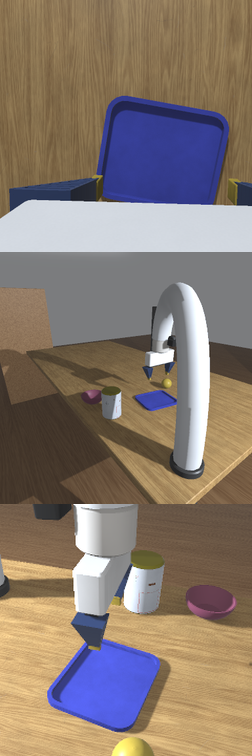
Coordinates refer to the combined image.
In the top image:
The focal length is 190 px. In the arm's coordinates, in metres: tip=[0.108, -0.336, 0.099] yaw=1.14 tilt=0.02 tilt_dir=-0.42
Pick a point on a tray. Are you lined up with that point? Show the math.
Tray: pixel (161, 152)
Spot straight below the gripper: (160, 153)
Gap right in the picture ≈ 0.000 m
Gap up in the picture ≈ 0.001 m
Picture right, in the arm's axes = (cos(yaw), sin(yaw)) = (cos(1.14), sin(1.14)) = (0.418, 0.909)
Picture up, in the arm's axes = (-sin(yaw), cos(yaw)) = (-0.909, 0.418)
Move = gap right * picture right + gap up * picture up = 0.000 * (0.418, 0.909) + 0.001 * (-0.909, 0.418) = (-0.001, 0.000) m
Target = tip + move = (0.108, -0.336) + (-0.001, 0.000) = (0.107, -0.336) m
Length of the move = sqrt((-0.001)^2 + 0.000^2) = 0.001 m
Lined up (within 0.02 m)? 0.001 < 0.02, so yes
